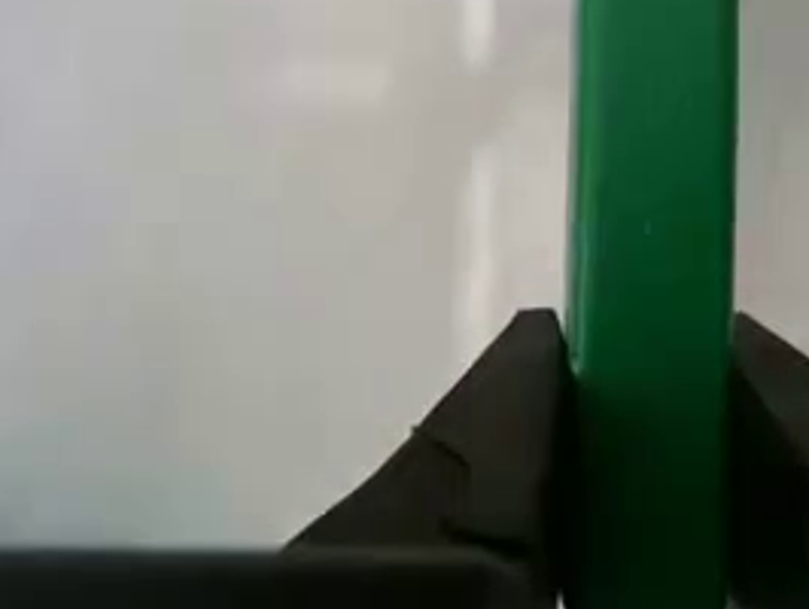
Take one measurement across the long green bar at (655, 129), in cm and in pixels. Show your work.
Real size ≈ 1.3 cm
Opposite edges: (576, 128), (734, 131)
Apparent size = sqrt((734 - 576)^2 + (131 - 128)^2) = 158 px
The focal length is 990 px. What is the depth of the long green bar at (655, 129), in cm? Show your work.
Depth = focal length * real size / apparent size = 990 * 1.3 / 158 = 8.1 cm
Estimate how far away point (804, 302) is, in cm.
21.0
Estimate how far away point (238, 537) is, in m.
0.253
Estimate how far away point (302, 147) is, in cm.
22.0
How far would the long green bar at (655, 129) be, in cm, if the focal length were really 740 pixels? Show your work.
Depth = focal length * real size / apparent size = 740 * 1.3 / 158 = 6.1 cm
